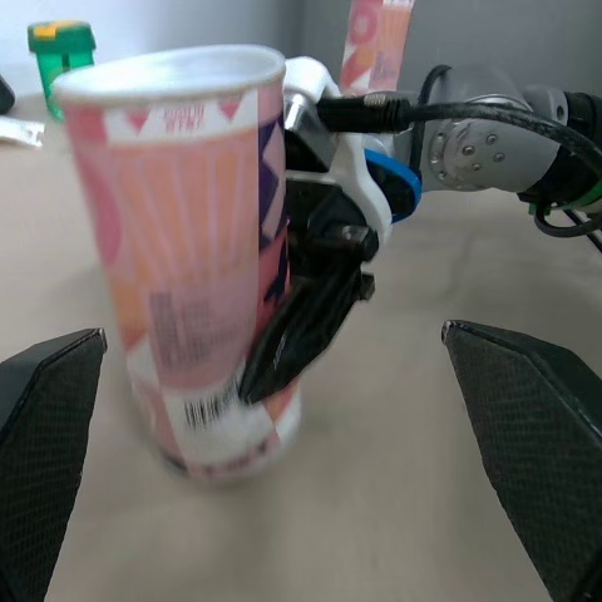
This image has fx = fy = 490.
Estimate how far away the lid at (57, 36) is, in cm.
57.3
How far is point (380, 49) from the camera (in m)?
0.556
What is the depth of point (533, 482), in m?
0.073
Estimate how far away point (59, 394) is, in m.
0.080
